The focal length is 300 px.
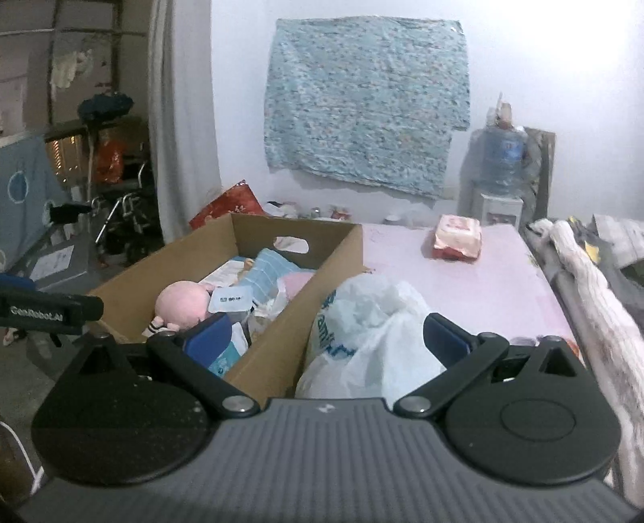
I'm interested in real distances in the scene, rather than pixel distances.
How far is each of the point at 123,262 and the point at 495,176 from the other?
241.4cm

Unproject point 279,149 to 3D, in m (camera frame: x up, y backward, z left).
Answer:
(0.657, -2.028, 0.358)

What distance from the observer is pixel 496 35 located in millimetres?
1289

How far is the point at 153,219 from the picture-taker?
176.1 centimetres

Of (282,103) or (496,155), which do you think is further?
(282,103)

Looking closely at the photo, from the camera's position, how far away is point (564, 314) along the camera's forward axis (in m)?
0.40

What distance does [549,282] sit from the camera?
49.4 cm

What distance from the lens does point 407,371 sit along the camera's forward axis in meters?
0.21

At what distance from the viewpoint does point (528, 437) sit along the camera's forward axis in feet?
0.13

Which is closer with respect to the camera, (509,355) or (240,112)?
(509,355)

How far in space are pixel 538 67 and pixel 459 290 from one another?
68.32 inches

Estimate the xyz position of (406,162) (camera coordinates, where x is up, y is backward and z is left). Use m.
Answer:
(0.506, -1.805, -0.479)

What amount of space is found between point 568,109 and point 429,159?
1038 mm

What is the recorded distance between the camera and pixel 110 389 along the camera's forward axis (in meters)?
0.05

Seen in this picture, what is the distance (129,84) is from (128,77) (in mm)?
84

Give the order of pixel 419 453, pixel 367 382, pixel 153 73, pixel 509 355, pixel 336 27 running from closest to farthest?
pixel 419 453 < pixel 509 355 < pixel 367 382 < pixel 153 73 < pixel 336 27

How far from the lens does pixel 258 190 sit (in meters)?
2.03

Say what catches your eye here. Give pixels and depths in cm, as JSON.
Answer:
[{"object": "pink wet-wipe pack", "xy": [457, 237], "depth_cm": 61.3}, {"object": "pink plush toy", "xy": [183, 302], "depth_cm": 39.3}, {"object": "pink table", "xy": [502, 290], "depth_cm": 49.7}, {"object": "blue striped cloth", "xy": [265, 267], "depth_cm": 52.5}, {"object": "open cardboard box", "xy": [333, 262], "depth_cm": 40.1}, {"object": "white plastic bag", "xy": [370, 322], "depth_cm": 28.0}]
